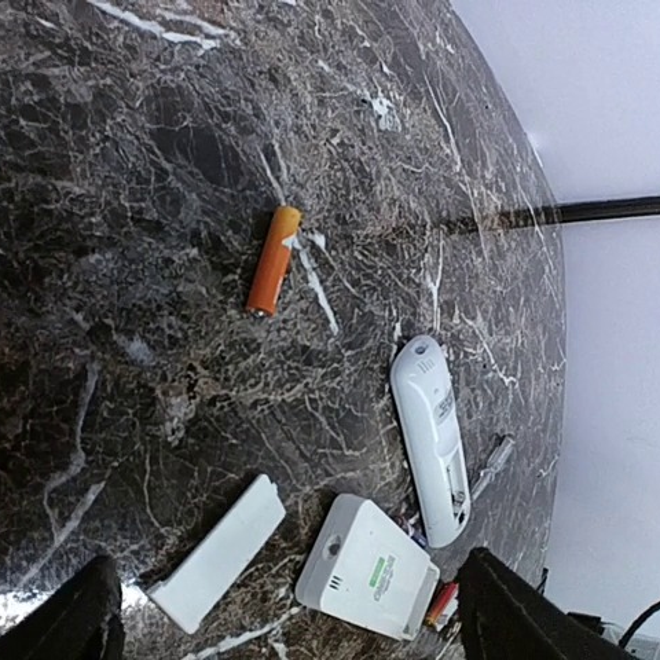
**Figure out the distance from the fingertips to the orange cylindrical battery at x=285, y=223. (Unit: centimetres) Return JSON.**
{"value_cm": 12.3}

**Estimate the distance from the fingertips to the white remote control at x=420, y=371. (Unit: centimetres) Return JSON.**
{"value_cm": 16.2}

